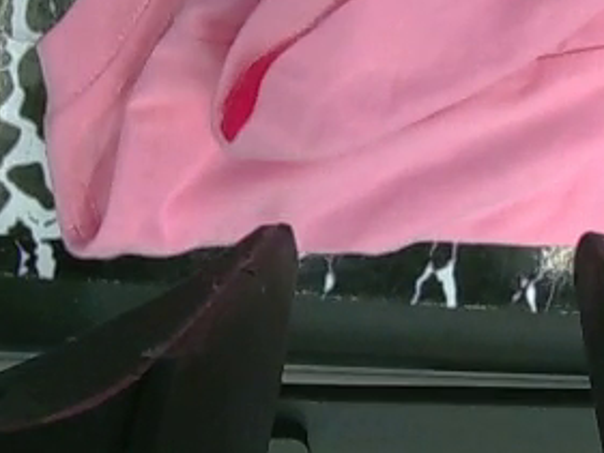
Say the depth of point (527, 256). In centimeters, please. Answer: 30.9
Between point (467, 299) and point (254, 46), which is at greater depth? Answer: point (467, 299)
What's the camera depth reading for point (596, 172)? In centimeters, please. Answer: 29.2
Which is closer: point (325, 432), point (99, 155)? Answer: point (99, 155)
